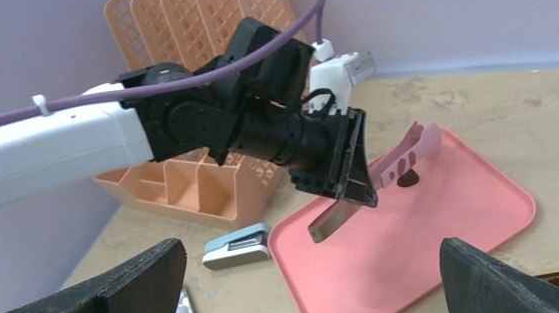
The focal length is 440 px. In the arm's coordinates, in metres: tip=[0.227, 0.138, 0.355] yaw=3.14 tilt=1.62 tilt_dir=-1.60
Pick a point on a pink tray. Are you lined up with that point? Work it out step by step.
Pink tray: at (359, 275)
Spot straight below the gripper: below the picture
Error right in the picture ≈ -0.085 m
Error up in the picture ≈ 0.207 m
Picture right, in the arm's axes = (cos(yaw), sin(yaw)) = (cos(3.14), sin(3.14)) = (-1.000, 0.002)
Picture up, in the arm's axes = (-sin(yaw), cos(yaw)) = (-0.002, -1.000)
Move = error right × picture right + error up × picture up = -0.085 × (-1.000, 0.002) + 0.207 × (-0.002, -1.000) = (0.085, -0.207) m
New position = tip + move = (0.227, 0.138) + (0.085, -0.207) = (0.312, -0.069) m
Length of the move = √(0.085² + (-0.207)²) = 0.224 m
Lined up (within 0.02 m)? 0.224 ≥ 0.02, so no
